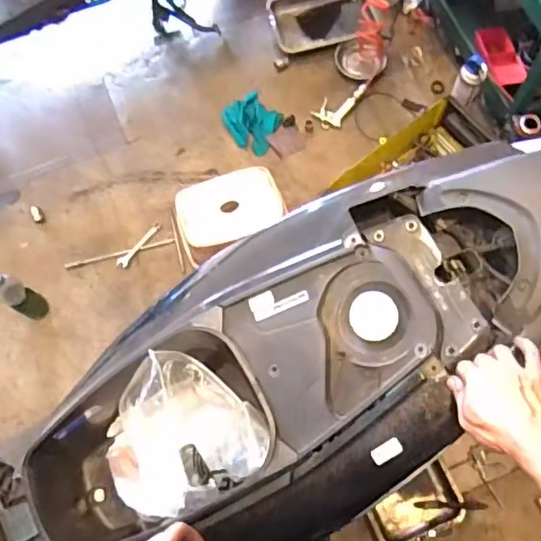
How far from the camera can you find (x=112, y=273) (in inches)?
61.86

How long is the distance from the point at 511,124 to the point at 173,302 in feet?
4.003

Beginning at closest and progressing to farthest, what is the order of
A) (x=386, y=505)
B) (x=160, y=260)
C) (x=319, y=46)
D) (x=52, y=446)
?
(x=52, y=446)
(x=386, y=505)
(x=160, y=260)
(x=319, y=46)

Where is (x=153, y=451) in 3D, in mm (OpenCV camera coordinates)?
(-154, 239, 732)

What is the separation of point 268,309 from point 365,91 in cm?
121.1

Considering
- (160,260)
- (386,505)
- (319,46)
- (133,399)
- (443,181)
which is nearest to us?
(443,181)

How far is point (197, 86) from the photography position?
1.787 meters

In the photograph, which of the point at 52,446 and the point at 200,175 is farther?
the point at 200,175

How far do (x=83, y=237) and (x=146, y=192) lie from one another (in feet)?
0.724

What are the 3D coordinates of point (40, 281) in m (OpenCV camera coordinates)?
(-0.640, 0.030, 1.580)

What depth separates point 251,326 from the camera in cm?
70.7

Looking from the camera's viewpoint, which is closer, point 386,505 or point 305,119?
point 386,505

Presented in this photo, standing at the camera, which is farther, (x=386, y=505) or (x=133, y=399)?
(x=386, y=505)

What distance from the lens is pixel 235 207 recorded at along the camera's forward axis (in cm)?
146.8

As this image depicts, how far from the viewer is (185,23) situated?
72.21 inches

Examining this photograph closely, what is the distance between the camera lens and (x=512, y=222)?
634 mm

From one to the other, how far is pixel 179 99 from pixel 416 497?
4.413ft

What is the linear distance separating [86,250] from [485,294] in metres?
1.187

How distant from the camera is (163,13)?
1841 millimetres

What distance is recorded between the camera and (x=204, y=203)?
4.842 feet

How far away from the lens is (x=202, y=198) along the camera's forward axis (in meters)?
1.477

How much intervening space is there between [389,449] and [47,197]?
4.415 feet

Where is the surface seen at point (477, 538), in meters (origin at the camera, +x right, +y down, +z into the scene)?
(0.504, 0.653, 1.316)
